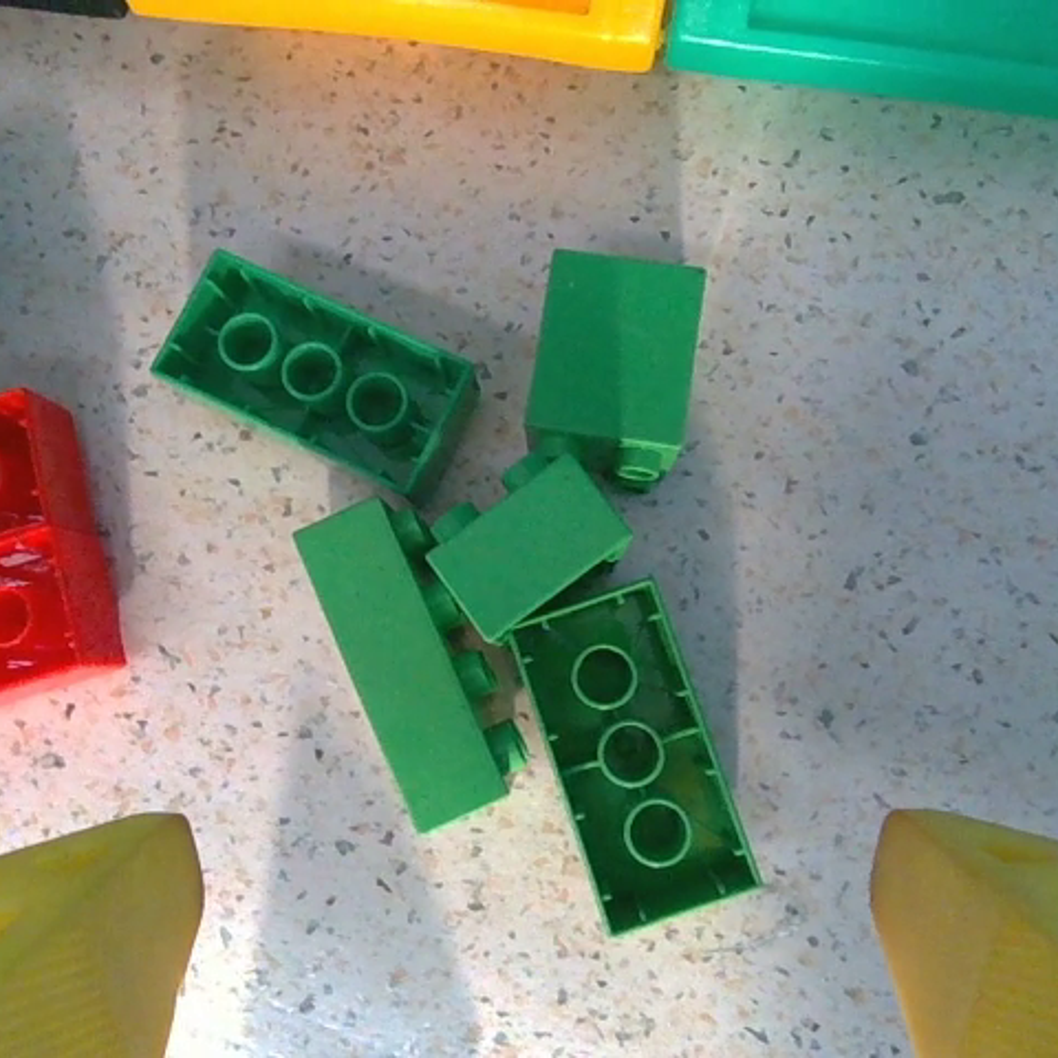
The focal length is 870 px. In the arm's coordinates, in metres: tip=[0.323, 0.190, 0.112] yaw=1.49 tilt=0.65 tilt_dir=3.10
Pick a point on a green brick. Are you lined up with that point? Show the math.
Green brick: at (393, 616)
Where the gripper would land if lowered straight down: (545, 785)
Gap right in the image ≈ -0.029 m
Gap up in the image ≈ 0.034 m
Image right, in the arm's axes = (cos(yaw), sin(yaw)) = (cos(1.49), sin(1.49)) = (0.081, 0.997)
Image up, in the arm's axes = (-sin(yaw), cos(yaw)) = (-0.997, 0.081)
Move = gap right · image right + gap up · image up = -0.029 · (0.081, 0.997) + 0.034 · (-0.997, 0.081) = (-0.036, -0.026) m
New position = tip + move = (0.323, 0.190) + (-0.036, -0.026) = (0.287, 0.164) m
Length of the move = √((-0.036)² + (-0.026)²) = 0.044 m
Lined up (within 0.02 m)? 0.044 ≥ 0.02, so no
